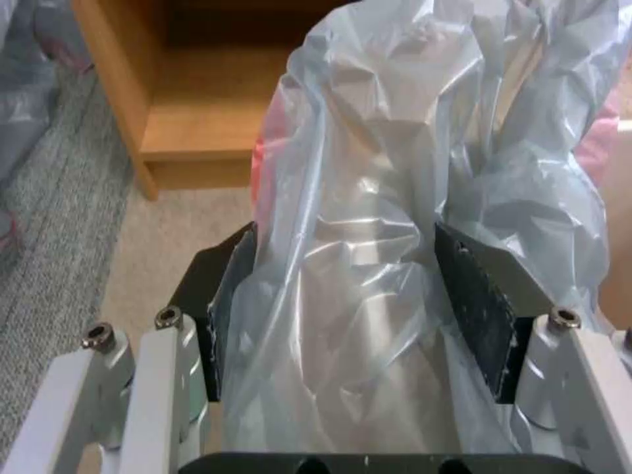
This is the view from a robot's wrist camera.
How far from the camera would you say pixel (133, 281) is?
41.3cm
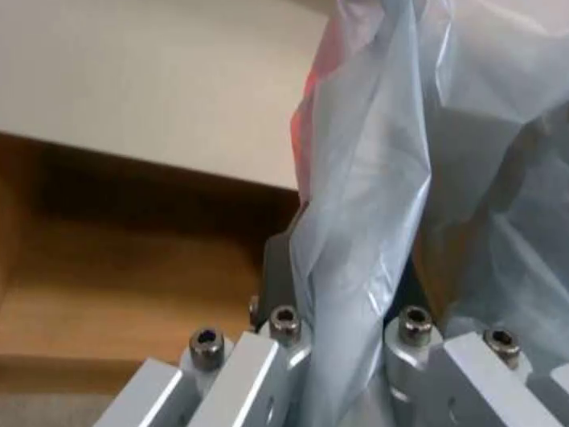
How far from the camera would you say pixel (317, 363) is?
10.0cm
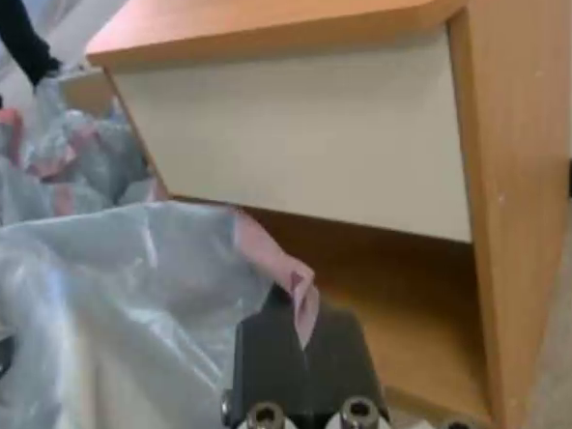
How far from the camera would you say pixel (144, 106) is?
53.1cm
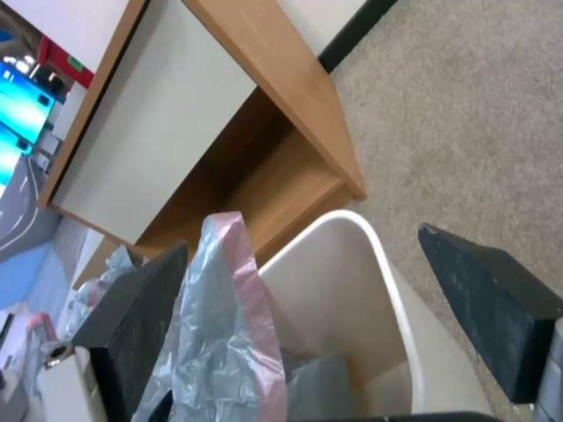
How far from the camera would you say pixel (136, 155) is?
46.8cm
